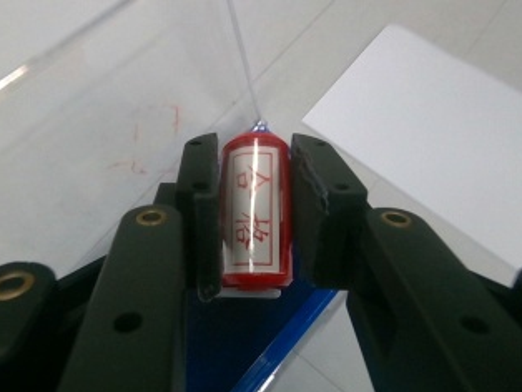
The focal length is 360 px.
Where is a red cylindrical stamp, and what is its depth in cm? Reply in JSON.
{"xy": [255, 205], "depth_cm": 10.4}
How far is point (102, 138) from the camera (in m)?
0.202
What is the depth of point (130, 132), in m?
0.204
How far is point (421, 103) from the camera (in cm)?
21.4
